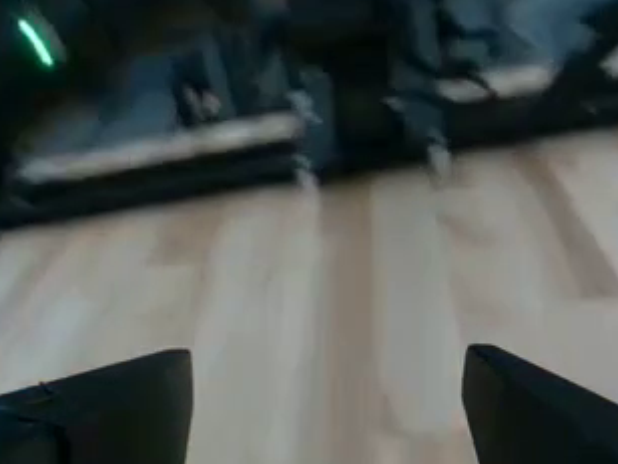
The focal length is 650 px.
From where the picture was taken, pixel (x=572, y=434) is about 7.4 cm away.
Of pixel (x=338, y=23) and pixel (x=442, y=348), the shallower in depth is pixel (x=442, y=348).
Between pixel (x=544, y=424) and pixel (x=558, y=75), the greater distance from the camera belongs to pixel (x=558, y=75).
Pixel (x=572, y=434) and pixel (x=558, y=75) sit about 51.1 cm from each other.
